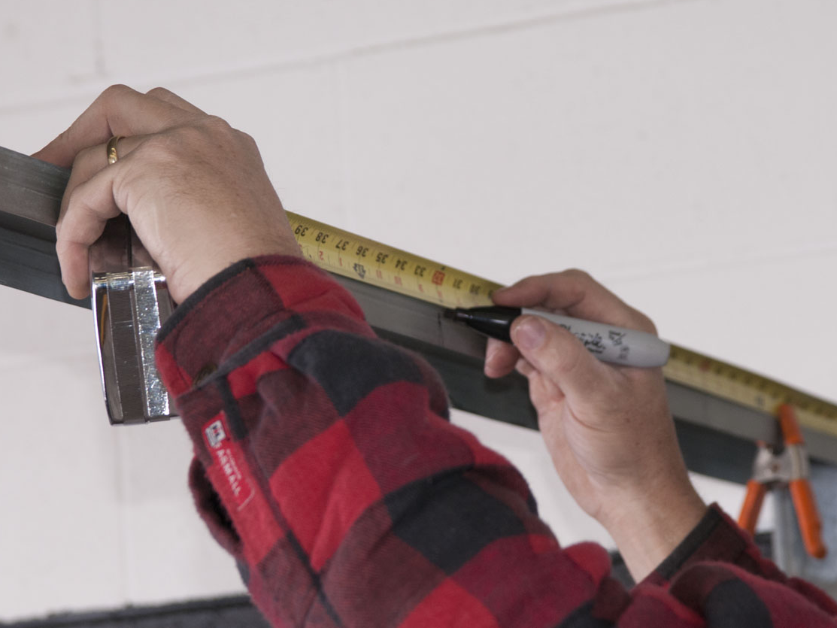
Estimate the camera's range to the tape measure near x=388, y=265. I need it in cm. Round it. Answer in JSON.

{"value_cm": 58}

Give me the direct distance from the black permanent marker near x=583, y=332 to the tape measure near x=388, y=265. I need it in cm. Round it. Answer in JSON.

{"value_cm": 12}

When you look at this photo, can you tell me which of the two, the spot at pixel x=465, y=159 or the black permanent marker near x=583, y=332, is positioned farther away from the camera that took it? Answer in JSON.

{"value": "spot at pixel x=465, y=159"}

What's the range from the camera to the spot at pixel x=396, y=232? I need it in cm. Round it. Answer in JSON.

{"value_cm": 85}

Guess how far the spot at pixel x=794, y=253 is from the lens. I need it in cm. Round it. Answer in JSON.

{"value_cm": 85}

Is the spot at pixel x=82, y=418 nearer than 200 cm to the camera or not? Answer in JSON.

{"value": true}

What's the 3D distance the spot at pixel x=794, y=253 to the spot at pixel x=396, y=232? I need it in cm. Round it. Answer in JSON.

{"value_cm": 30}

